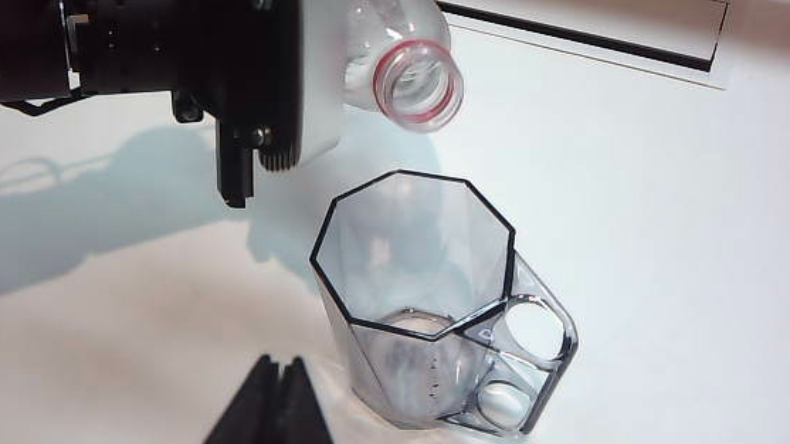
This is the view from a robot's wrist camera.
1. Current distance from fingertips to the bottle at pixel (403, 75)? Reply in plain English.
It measures 0.155 m.
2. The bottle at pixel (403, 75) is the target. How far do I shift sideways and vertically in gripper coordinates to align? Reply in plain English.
It's 0.027 m right and 0.023 m down.
